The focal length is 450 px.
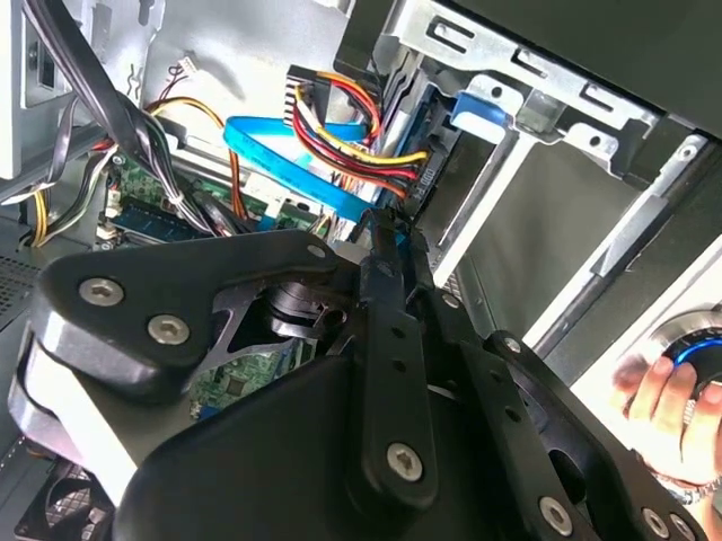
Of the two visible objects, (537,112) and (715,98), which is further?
(537,112)

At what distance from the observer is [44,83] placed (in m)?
0.21

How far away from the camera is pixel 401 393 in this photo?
7.5 centimetres

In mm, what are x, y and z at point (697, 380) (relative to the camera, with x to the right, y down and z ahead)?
(259, 85, 337)

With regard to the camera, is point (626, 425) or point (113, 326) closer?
point (113, 326)

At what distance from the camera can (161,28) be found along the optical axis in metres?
0.27

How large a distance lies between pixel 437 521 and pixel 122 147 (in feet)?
0.67

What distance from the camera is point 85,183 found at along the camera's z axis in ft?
1.00

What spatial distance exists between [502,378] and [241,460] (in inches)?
2.26

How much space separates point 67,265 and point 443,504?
0.07m

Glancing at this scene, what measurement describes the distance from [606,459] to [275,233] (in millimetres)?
87

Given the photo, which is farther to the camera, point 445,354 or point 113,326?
point 445,354

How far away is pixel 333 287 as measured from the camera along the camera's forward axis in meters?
0.11

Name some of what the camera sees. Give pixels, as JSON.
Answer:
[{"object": "blue flat wire", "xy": [279, 160]}]

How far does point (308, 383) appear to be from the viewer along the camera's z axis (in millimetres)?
77

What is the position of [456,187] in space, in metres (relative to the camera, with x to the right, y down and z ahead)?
(0.034, -0.028, 0.155)

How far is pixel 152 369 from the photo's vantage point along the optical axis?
63 mm

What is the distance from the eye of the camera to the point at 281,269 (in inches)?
3.89
